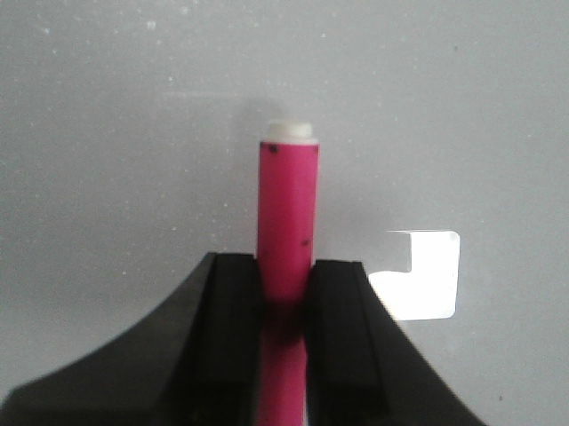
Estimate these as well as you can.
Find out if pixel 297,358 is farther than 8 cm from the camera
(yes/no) yes
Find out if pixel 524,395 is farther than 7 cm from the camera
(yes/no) yes
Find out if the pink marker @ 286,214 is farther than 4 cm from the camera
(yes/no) yes
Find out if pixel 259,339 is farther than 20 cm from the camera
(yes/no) no
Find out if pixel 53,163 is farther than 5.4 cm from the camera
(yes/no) yes
